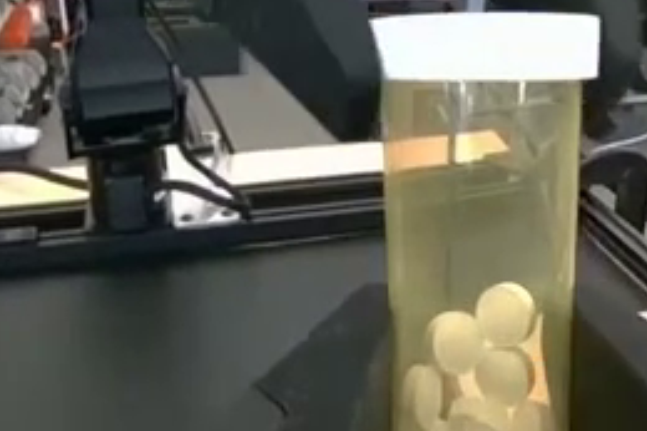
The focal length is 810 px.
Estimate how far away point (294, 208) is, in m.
0.645
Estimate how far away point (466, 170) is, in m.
0.088
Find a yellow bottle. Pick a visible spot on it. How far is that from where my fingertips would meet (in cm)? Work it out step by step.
Where the fingertips would meet: at (470, 313), depth ~ 10.9 cm
Yellow bottle: at (488, 297), depth ~ 9.0 cm
Forward = object depth - fingertip depth = 9.0 - 10.9 = -1.9 cm
Right of the fingertips ~ 0.0 cm
Down from the fingertips ~ -0.5 cm
Distance = sqrt(forward**2 + right**2 + down**2) = sqrt((-1.9)**2 + 0.0**2 + (-0.5)**2) = 2.0 cm
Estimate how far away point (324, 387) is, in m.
0.074
